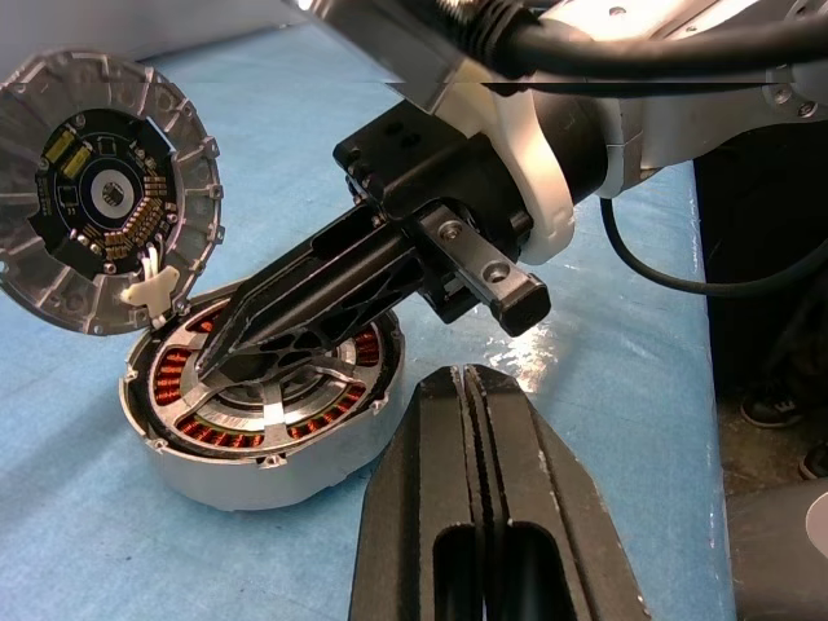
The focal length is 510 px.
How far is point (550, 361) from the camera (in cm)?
23.0
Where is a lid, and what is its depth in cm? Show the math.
Pixel: (110, 188)
Endpoints: (111, 57), (111, 333)
Apparent size = 333 − 57 = 276 px
Actual size ≈ 7.8 cm
Depth = focal length × actual size / apparent size = 510 × 7.8 / 276 = 14.4 cm
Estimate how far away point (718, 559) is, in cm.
16.6
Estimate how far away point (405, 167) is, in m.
0.134
